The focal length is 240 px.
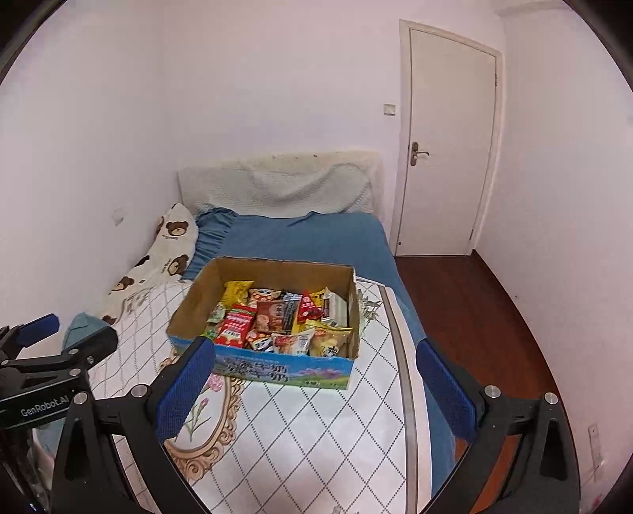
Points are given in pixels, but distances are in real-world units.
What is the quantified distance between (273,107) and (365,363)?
4.909 ft

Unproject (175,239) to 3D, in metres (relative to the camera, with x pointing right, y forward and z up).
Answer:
(-0.841, 1.249, 0.163)

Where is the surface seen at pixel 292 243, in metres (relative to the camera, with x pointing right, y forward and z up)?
(-0.140, 1.340, 0.131)

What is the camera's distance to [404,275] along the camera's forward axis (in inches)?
72.24

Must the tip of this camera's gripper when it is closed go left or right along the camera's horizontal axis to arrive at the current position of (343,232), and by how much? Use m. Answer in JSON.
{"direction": "right", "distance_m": 0.153}

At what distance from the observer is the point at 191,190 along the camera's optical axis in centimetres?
155.5

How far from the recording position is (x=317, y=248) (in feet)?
4.232

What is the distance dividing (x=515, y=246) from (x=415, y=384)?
5.630 feet

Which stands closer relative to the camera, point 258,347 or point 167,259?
point 258,347

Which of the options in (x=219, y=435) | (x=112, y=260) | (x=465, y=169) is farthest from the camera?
(x=465, y=169)

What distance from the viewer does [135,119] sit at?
3.059 ft

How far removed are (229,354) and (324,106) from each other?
1.471 meters

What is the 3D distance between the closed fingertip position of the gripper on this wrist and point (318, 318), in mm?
285

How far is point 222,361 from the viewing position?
0.356 meters

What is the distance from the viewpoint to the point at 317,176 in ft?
4.943

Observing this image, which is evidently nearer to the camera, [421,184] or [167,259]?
[167,259]

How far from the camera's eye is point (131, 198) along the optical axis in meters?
1.058

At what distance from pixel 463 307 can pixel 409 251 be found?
2.282ft

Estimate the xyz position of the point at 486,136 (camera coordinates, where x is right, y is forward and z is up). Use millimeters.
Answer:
(1290, 1315, 1000)

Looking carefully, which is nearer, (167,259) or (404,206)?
(167,259)

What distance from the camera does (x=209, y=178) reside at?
1520mm

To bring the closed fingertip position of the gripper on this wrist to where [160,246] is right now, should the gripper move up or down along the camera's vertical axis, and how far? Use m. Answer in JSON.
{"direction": "up", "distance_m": 0.155}

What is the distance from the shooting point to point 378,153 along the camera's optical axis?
144.5 centimetres

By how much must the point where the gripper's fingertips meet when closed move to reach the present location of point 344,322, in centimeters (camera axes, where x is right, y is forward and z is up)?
(4.6, 28.5, -6.1)

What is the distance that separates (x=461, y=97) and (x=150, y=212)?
2230mm

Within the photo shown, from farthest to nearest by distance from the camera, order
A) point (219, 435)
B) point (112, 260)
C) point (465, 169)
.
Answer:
point (465, 169) → point (112, 260) → point (219, 435)

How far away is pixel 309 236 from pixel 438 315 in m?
1.012
